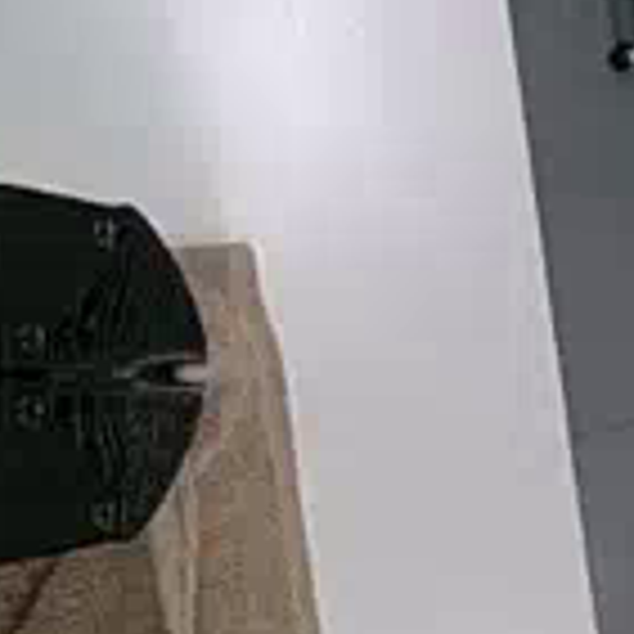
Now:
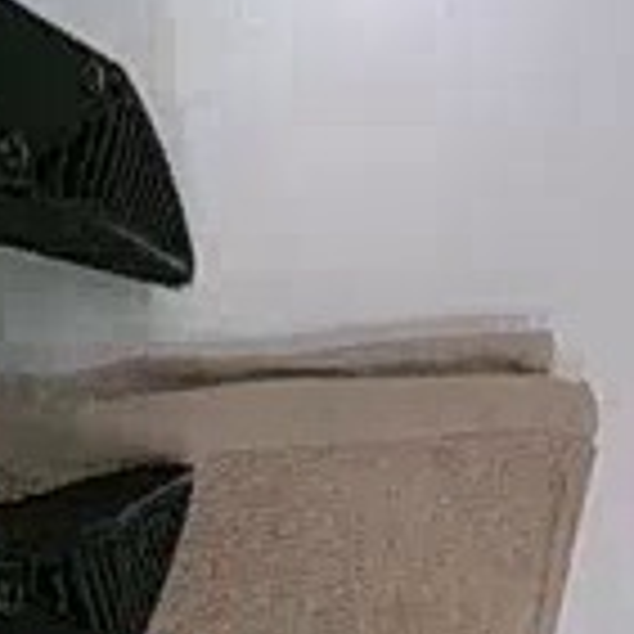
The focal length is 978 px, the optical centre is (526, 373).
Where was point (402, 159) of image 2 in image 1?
[103, 128]
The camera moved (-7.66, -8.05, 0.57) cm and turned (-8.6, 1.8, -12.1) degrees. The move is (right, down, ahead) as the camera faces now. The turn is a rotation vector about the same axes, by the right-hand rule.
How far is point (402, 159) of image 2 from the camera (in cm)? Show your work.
Match in image 1: (103, 128)
Lens distortion: small
Corrected for the turn = (103, 128) rotated by (8.6, -1.8, 12.1) degrees = (122, -134)
Parallax in y = -134 - 159 = -293 px
Pixels from centre = -134 - 373 = -507 px
Depth = (focal length · move down - pixels from centre · move ahead) / parallax = (978 · (-8.05) - (-507) · 0.57) / (-293) = (-7872.9 - (-288.99)) / (-293) = -7583.91 / (-293) = 25.9 cm
